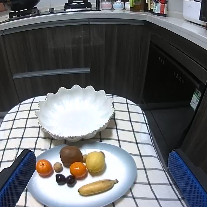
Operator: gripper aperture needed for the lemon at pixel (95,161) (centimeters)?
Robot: 5.3cm
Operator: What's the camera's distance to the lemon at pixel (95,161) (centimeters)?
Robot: 40.4cm
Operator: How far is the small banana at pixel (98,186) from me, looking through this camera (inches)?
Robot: 14.4in
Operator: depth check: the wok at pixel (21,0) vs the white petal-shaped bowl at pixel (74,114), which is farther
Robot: the wok
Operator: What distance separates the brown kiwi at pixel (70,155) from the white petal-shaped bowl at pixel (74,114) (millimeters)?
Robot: 229mm
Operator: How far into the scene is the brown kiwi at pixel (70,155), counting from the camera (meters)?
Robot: 0.424m
